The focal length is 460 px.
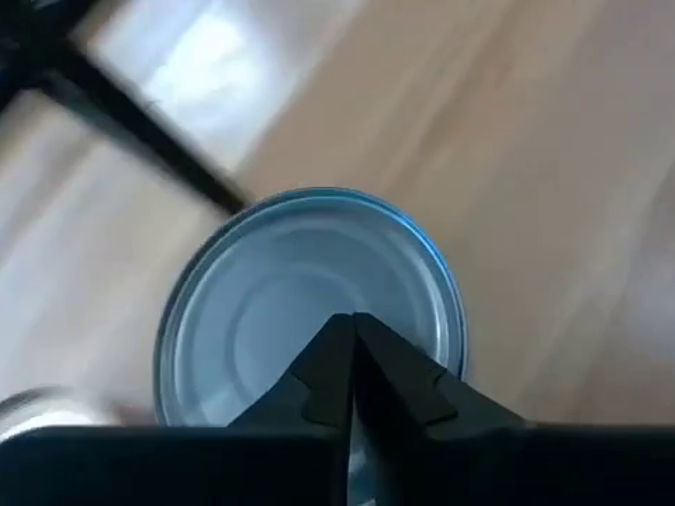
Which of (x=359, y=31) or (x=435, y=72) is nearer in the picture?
(x=435, y=72)

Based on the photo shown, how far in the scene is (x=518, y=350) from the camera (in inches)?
4.95

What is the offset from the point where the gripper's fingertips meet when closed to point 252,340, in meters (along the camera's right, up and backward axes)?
(-0.027, -0.003, -0.009)

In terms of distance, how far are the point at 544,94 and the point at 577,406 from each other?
97 mm

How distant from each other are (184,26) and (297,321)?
19.3 centimetres

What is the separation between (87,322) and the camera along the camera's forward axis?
18.2 centimetres

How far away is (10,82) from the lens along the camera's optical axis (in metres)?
0.268

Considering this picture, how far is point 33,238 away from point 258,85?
0.435 ft

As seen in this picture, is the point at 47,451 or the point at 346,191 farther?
the point at 346,191

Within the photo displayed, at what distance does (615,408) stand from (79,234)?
213mm

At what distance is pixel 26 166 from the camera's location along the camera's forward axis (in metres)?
0.238

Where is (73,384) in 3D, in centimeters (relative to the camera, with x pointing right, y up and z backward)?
(-10.4, -5.2, -17.3)

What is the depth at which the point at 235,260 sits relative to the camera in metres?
0.125

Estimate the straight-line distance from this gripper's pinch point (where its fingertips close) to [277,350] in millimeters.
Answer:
22

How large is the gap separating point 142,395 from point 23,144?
0.178 meters

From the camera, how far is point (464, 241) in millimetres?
142

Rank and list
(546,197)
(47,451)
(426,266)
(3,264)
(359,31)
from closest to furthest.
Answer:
(47,451) < (426,266) < (546,197) < (359,31) < (3,264)

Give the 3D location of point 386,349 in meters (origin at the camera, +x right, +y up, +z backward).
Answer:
(0.009, -0.018, -0.084)

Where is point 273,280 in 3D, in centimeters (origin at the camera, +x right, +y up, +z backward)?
(-1.7, -0.7, -12.2)

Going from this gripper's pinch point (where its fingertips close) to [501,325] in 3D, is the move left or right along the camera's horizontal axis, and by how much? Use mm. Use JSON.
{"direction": "right", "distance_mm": 41}

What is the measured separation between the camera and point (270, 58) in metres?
0.203

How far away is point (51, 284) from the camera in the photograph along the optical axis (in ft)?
0.650

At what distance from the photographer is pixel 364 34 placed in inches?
7.42

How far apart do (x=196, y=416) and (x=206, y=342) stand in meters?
0.019

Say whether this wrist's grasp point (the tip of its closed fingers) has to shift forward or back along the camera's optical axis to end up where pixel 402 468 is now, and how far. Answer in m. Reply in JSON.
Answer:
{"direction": "back", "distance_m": 0.041}

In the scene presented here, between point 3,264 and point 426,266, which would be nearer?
point 426,266

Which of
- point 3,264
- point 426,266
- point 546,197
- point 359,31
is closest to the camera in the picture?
point 426,266
